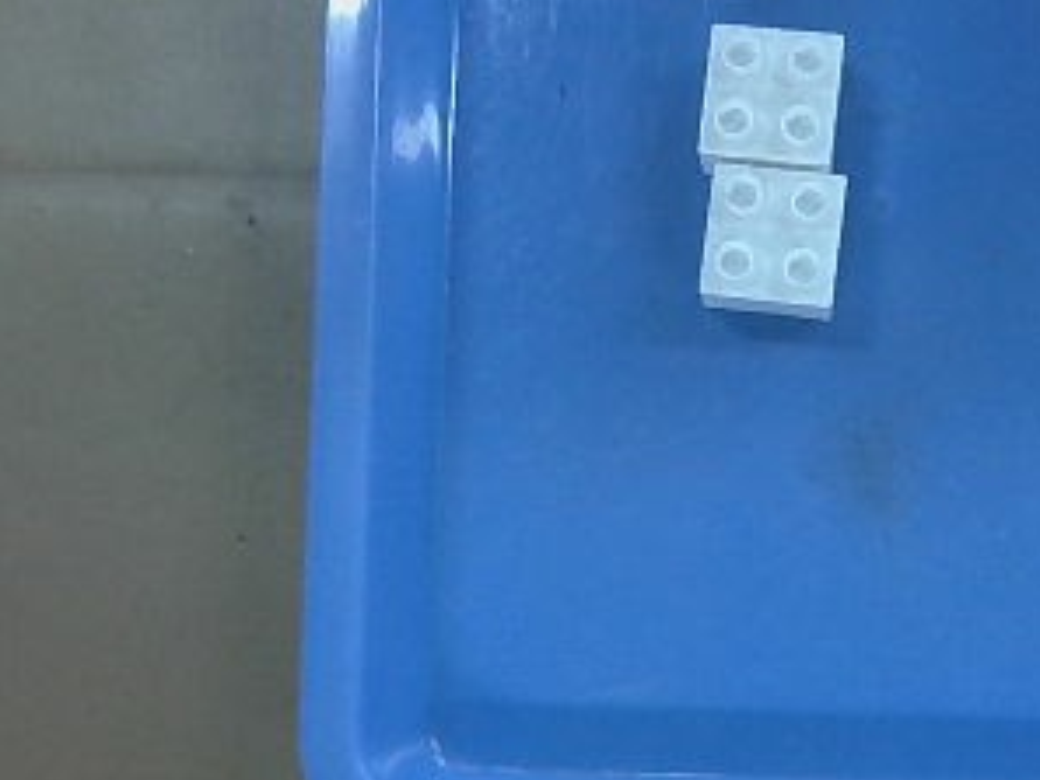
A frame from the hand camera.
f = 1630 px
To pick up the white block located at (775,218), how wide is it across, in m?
approximately 0.03 metres

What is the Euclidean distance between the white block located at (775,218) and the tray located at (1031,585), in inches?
approximately 4 inches

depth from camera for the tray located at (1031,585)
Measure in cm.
approximately 40 centimetres

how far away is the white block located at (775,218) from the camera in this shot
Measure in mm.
approximately 385 millimetres

